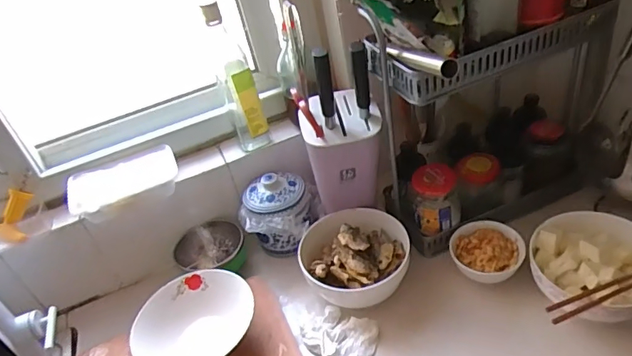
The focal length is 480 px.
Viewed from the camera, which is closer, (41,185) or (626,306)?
(626,306)

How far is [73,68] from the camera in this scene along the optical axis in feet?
3.10

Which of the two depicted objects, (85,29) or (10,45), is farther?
(85,29)

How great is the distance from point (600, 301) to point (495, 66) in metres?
0.34

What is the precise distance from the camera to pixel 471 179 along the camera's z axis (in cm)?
78.7

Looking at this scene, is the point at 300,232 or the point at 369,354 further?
the point at 300,232

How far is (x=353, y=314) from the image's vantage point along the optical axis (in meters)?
0.74

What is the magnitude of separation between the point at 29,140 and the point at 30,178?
6.4 centimetres

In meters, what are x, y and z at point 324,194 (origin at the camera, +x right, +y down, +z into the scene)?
(0.015, 0.027, 0.796)

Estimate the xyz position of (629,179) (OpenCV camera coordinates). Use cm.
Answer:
(46.3, 0.2, 69.6)

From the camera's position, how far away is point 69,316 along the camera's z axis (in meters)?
0.87

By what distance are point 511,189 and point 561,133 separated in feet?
0.41

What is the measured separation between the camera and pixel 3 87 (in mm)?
768

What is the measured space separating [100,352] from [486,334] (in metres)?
0.58

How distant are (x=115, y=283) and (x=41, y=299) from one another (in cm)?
12.3

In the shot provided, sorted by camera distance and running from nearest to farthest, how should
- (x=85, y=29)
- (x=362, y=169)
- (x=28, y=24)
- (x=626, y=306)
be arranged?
(x=626, y=306) → (x=362, y=169) → (x=28, y=24) → (x=85, y=29)

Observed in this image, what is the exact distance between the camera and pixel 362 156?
2.421 ft

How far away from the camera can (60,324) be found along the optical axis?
843mm

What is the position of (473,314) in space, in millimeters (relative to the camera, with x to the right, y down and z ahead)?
(227, 196, 688)

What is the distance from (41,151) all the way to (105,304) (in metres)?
0.29

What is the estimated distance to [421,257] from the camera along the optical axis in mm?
793

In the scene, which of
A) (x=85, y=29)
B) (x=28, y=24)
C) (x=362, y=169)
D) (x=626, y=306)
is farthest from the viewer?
(x=85, y=29)

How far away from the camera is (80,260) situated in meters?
0.83
